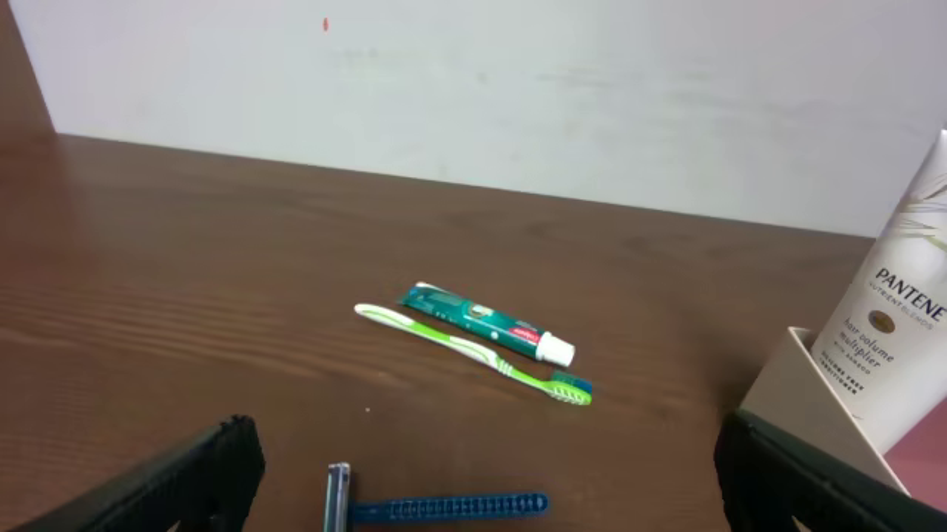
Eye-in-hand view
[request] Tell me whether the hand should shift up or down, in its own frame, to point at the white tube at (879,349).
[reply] Down.
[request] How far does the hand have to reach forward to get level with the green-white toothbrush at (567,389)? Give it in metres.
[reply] 0.184 metres.
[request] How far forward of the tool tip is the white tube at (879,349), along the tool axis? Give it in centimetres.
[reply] 12.4 centimetres.
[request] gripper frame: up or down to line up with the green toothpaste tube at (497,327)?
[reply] Down.
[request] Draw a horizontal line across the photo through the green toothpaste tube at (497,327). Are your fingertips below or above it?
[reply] Below.
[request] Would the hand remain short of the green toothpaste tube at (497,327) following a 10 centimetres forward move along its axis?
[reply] Yes.
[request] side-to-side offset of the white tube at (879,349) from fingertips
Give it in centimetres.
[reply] 20.1 centimetres right.
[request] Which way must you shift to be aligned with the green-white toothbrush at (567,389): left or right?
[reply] Right.
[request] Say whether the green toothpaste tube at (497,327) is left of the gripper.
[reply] No.
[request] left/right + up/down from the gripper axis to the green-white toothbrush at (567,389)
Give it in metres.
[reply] 0.061 metres right, 0.144 metres down.
